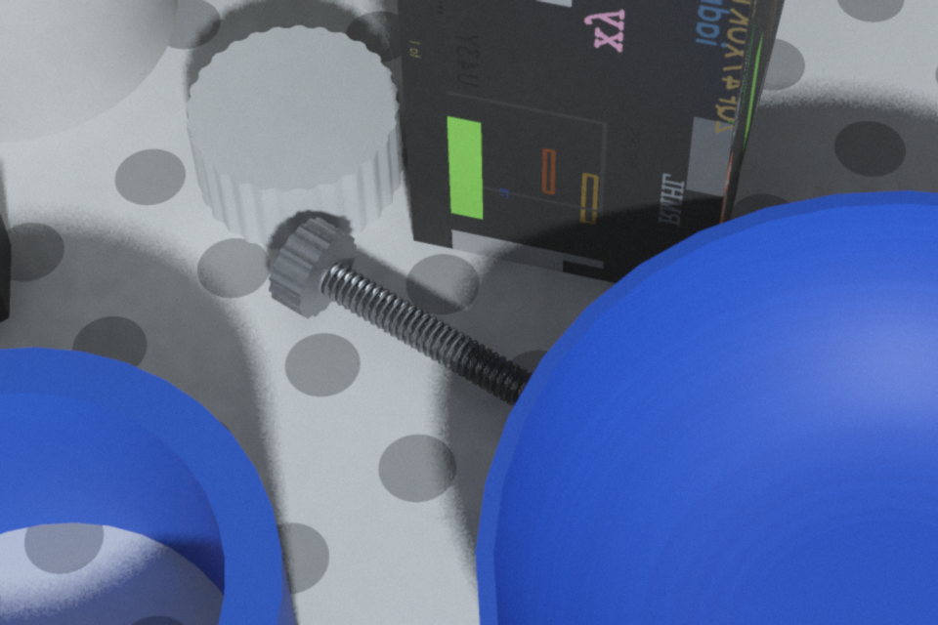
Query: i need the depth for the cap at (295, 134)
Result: about 434 mm
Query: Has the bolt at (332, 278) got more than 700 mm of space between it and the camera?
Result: nope
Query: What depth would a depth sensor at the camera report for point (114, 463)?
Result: about 384 mm
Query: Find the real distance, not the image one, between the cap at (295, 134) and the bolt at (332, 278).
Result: about 33 mm
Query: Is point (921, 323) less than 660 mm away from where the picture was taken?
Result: yep
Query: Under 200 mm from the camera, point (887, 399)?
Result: nope
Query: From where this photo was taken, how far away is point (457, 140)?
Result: about 410 mm
